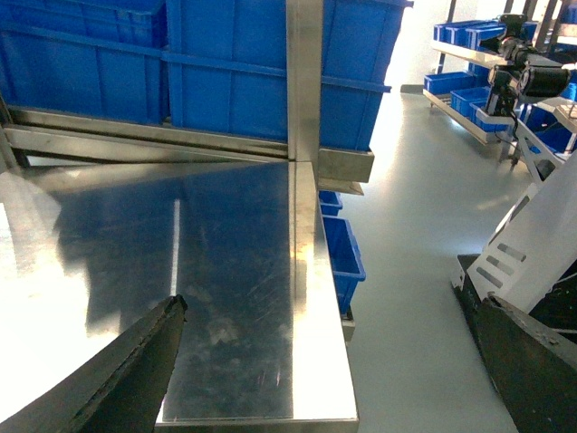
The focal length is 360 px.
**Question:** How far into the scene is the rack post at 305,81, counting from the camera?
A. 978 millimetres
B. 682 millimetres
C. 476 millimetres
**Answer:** B. 682 millimetres

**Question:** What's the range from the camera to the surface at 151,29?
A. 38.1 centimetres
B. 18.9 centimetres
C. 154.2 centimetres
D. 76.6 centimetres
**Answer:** D. 76.6 centimetres

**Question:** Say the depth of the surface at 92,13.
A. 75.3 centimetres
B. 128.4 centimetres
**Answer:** A. 75.3 centimetres

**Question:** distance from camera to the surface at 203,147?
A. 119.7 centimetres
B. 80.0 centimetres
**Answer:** B. 80.0 centimetres

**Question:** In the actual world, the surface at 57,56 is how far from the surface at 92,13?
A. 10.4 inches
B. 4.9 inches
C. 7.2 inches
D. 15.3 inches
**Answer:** B. 4.9 inches

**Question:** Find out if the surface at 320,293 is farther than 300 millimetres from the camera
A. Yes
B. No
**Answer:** A. Yes

